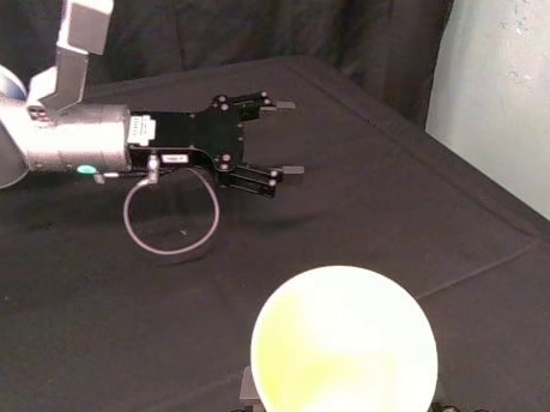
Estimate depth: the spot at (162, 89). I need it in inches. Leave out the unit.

30.7

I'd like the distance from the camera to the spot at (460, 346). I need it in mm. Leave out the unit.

366

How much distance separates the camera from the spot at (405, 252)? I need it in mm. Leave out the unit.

459

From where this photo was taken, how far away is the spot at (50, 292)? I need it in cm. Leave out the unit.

42.7

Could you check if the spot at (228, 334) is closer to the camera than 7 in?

No.

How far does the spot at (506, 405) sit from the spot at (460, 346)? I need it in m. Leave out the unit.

0.056

